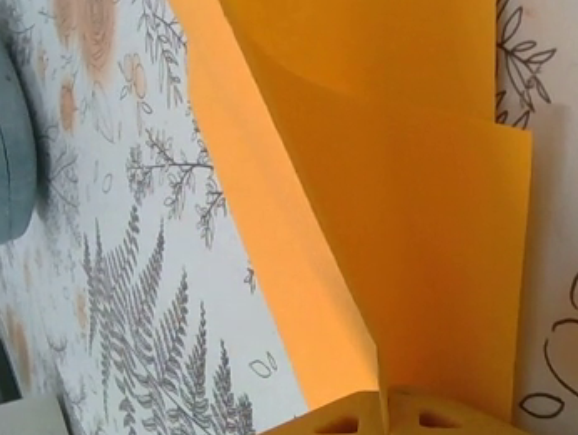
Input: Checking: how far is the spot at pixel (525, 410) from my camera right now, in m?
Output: The spot at pixel (525, 410) sits about 0.080 metres away.
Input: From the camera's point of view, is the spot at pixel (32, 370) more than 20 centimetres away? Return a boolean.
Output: True
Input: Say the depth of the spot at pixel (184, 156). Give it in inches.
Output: Depth: 6.7 inches.
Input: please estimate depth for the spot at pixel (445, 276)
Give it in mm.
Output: Close to 83 millimetres.
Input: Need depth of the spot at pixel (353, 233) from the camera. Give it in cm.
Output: 8.8 centimetres from the camera.
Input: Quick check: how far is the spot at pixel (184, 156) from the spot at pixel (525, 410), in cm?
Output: roughly 11.2 centimetres
